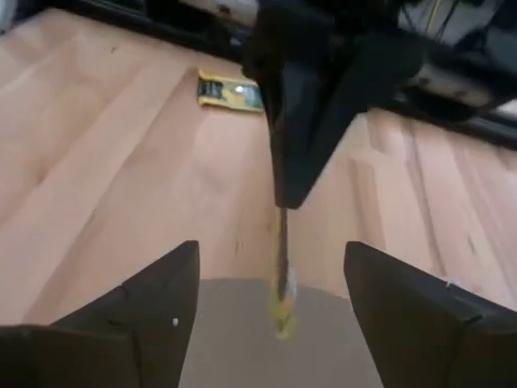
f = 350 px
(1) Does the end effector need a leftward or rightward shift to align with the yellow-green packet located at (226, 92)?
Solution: left
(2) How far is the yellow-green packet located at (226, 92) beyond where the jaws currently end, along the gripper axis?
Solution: 32.2 centimeters
